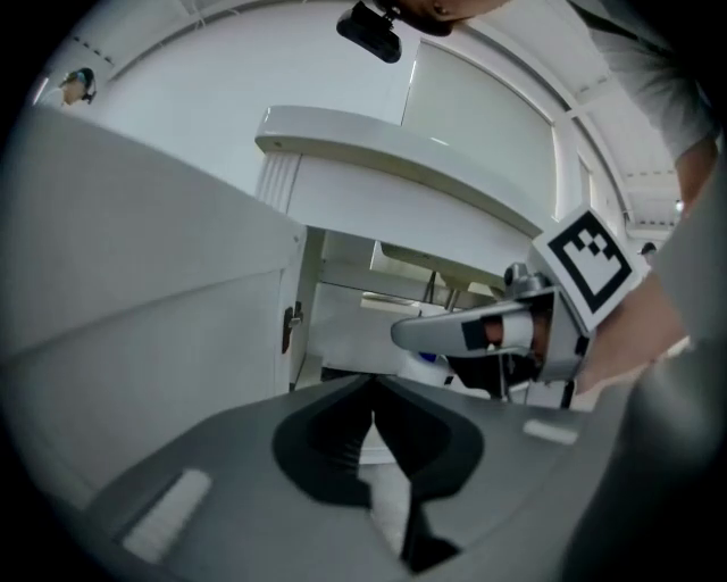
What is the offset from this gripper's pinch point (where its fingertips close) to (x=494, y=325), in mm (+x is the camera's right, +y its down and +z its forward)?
(74, -31, -16)

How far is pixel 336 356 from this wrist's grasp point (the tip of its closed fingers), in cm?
67.2

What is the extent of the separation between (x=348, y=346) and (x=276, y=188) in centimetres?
65.5

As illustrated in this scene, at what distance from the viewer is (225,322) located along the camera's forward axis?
0.287ft

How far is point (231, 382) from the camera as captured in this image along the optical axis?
0.313 feet

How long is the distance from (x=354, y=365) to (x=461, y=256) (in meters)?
0.680

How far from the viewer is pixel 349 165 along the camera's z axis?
18.5 cm

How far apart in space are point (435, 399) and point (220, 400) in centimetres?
13.1

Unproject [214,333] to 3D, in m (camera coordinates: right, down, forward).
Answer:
(-0.087, 0.024, 0.078)

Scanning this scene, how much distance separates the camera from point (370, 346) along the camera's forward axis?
0.735m

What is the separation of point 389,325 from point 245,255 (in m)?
0.675

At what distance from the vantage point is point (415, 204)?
0.666ft

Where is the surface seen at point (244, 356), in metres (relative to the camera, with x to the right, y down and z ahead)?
(-0.095, 0.051, 0.114)

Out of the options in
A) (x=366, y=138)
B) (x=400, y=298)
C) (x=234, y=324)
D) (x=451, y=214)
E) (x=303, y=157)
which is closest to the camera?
(x=234, y=324)

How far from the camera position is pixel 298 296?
369 millimetres

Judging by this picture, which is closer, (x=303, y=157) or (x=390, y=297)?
(x=303, y=157)

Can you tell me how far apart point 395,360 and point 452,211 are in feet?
2.335

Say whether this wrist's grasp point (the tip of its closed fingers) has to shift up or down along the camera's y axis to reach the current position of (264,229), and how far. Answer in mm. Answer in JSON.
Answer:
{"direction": "up", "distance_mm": 99}

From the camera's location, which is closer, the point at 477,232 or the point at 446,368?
the point at 446,368

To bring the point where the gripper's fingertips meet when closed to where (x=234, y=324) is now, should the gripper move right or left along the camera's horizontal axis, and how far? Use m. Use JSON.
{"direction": "left", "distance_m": 0.097}

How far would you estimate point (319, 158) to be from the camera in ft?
0.586

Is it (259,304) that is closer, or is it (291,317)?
(259,304)

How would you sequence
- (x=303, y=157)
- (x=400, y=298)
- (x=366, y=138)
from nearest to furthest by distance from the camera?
(x=366, y=138), (x=303, y=157), (x=400, y=298)

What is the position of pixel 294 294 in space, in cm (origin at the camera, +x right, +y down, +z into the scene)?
(-9.1, 0.5, 21.0)

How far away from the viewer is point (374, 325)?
71.6 cm

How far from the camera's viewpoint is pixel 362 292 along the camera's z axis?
67.8cm

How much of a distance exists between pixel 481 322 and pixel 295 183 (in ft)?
0.773
